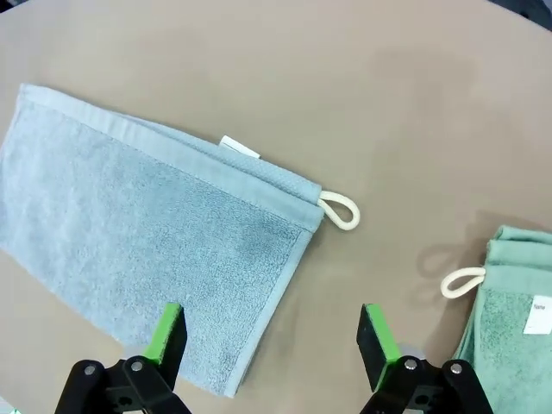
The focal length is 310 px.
Operator: Is distance camera to the spot at 99,114 smaller than 10 centimetres? Return a boolean.
Robot: false
Operator: The spot at 327,297 — depth? Answer in a sentence.
Robot: The spot at 327,297 sits about 20.7 centimetres away.
Operator: What is the depth value of the spot at 44,161? Tell me briefly.
Robot: Maybe 24.3 centimetres.
